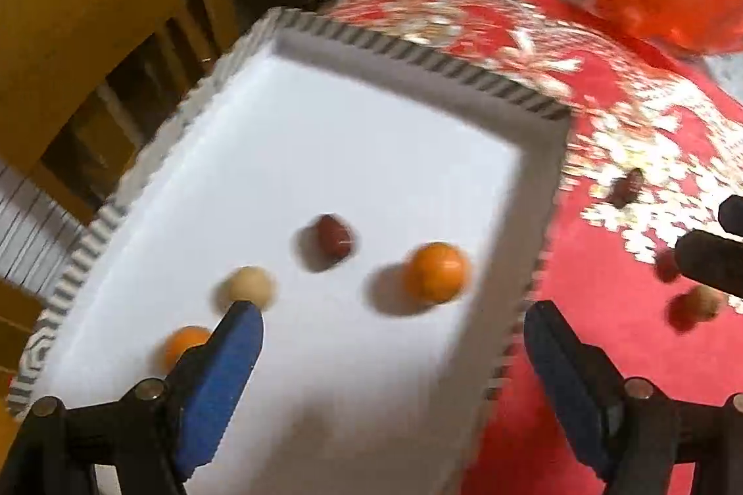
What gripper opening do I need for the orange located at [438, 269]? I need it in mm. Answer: 29 mm
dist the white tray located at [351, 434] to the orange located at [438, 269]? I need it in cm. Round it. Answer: 9 cm
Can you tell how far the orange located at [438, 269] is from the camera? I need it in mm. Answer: 187 mm
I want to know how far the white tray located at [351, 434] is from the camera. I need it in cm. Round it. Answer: 17 cm
